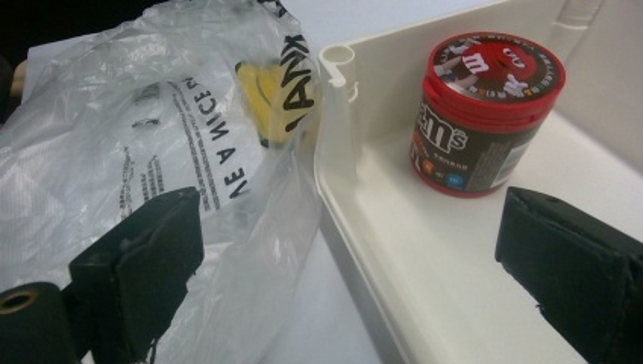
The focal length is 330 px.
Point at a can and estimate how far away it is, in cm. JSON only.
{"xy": [495, 78], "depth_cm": 15.6}
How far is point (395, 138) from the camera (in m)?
0.236
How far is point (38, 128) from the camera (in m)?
0.209
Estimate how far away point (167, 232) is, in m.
0.067
